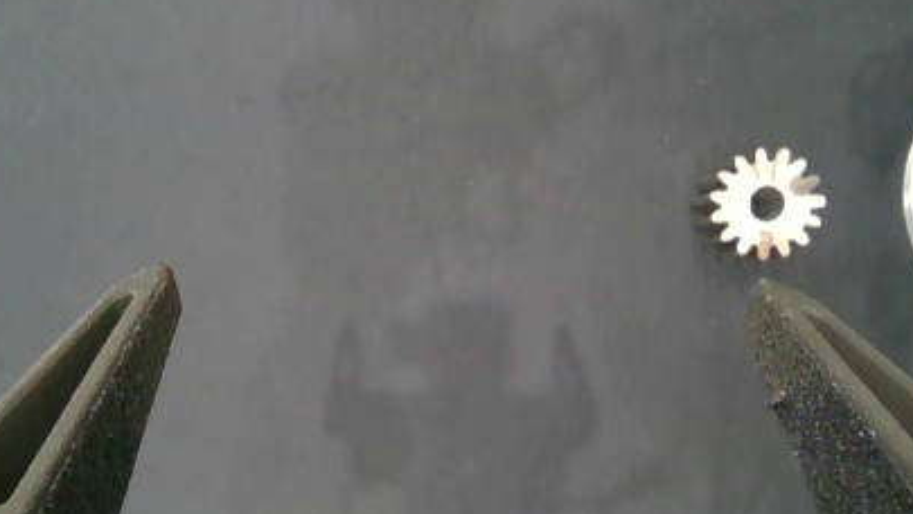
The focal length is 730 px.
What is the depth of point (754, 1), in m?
0.356
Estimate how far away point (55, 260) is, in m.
0.390
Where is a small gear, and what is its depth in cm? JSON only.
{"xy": [765, 197], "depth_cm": 34.9}
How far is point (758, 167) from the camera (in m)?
0.339
